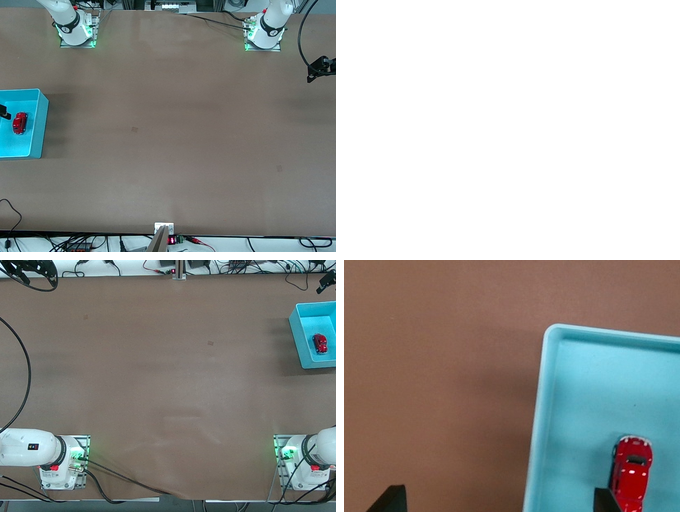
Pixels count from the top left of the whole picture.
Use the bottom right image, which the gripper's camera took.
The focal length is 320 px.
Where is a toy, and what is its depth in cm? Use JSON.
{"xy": [632, 475], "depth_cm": 38.7}
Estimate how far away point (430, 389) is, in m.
0.458
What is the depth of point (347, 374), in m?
0.476
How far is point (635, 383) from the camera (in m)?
0.412
